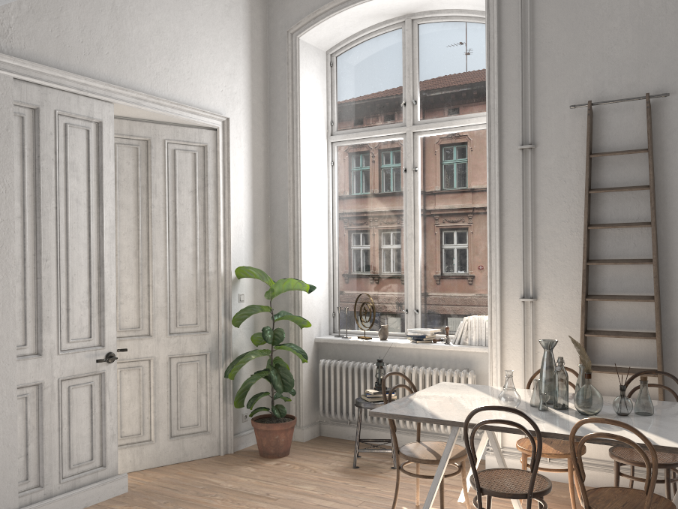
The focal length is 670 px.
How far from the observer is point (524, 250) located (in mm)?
5077

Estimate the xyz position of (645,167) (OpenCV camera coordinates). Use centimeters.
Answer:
(214, -61, 464)

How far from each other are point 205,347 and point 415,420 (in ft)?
8.23

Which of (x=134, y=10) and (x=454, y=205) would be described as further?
(x=454, y=205)

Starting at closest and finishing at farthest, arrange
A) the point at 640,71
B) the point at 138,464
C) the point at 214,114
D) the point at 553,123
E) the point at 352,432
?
the point at 640,71 < the point at 553,123 < the point at 138,464 < the point at 214,114 < the point at 352,432

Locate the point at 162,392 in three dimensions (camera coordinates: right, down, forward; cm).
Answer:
(-144, 113, 544)

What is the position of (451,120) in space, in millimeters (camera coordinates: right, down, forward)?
(997, -1189, 5925)

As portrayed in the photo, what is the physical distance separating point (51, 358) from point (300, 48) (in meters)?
3.52

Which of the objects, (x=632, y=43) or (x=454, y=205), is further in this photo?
(x=454, y=205)

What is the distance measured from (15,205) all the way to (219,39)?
7.99ft

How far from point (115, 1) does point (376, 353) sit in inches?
140

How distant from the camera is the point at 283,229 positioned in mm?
6279

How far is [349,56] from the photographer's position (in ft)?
21.3

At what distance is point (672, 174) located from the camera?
4.55m

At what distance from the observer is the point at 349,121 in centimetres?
650

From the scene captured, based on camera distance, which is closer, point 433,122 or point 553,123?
point 553,123

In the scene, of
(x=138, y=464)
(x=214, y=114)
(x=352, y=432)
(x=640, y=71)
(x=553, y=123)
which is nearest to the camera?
(x=640, y=71)

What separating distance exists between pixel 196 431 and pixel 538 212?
333 cm

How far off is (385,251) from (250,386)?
176 centimetres

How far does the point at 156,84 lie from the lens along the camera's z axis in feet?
17.0

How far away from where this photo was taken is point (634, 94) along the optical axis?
15.4ft

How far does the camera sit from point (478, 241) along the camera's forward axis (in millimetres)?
5797

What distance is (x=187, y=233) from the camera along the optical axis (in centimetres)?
562
